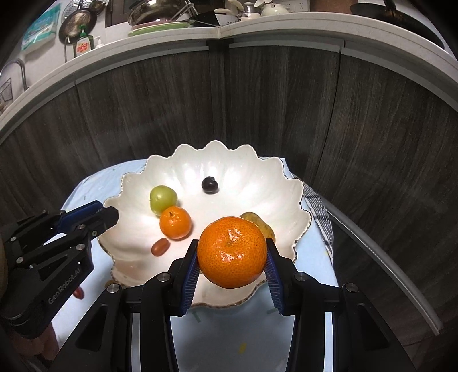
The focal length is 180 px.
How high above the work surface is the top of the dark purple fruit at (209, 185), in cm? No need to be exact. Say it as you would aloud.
two centimetres

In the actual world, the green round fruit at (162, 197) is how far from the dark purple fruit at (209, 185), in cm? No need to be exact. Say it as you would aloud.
eight centimetres

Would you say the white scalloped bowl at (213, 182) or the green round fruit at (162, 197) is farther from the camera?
the white scalloped bowl

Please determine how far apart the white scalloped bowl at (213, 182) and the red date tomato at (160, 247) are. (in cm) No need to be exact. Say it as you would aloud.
fourteen centimetres

